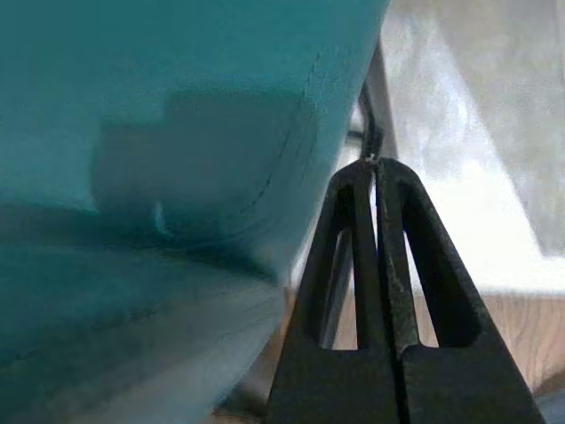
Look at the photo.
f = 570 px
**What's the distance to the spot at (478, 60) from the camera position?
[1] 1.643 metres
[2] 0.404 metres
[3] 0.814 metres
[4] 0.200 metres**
3

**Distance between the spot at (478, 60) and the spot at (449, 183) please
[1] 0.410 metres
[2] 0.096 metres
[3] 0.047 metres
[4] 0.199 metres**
4

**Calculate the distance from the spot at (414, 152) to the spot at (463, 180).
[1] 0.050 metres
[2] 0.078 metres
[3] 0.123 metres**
2

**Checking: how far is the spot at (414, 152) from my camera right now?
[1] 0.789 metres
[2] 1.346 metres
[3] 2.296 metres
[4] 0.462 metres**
1

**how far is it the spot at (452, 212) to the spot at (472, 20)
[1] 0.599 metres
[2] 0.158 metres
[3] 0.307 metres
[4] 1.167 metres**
3

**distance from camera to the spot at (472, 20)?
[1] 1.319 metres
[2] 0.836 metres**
2

